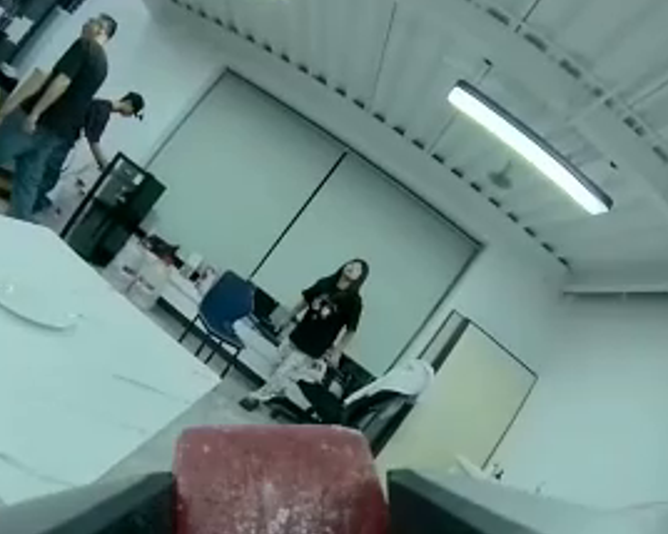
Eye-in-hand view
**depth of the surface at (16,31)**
Approx. 4.04 metres

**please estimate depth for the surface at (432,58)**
Approx. 2.59 metres

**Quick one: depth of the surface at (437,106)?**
Approx. 3.08 metres

